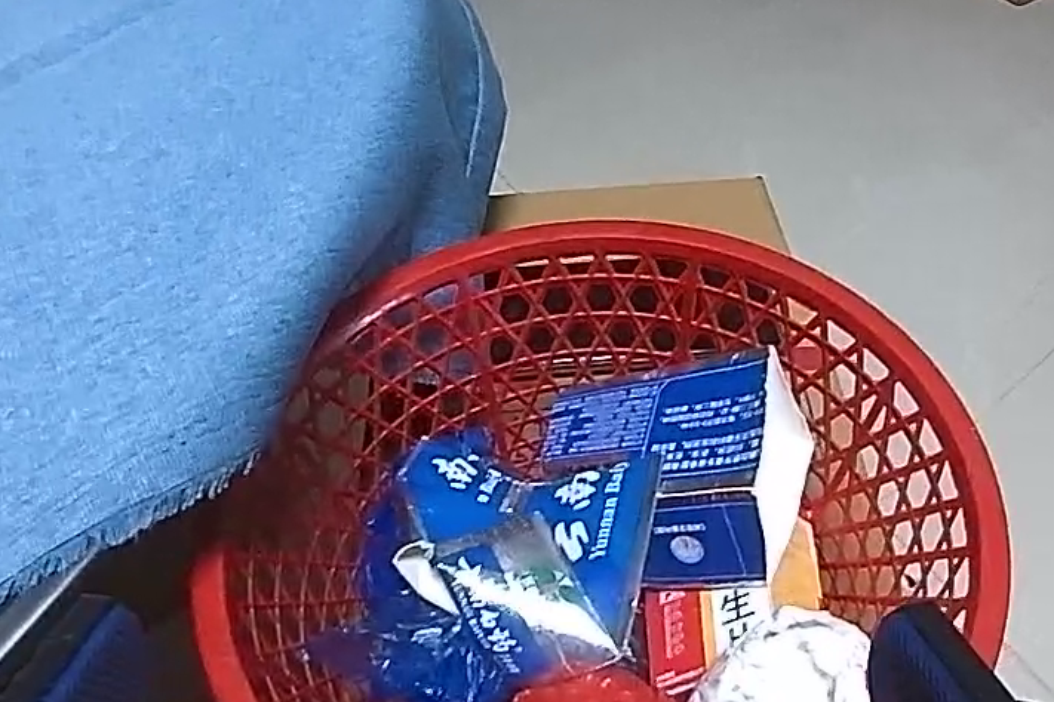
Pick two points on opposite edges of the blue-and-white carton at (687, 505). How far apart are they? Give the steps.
Physical size ≈ 7.5 cm
Endpoints: (662, 375), (703, 584)
Size in pixels = √((703 - 662)² + (584 - 375)²) = 213 px
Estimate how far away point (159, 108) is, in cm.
34.4
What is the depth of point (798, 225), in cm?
116.1
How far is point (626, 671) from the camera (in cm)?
25.7
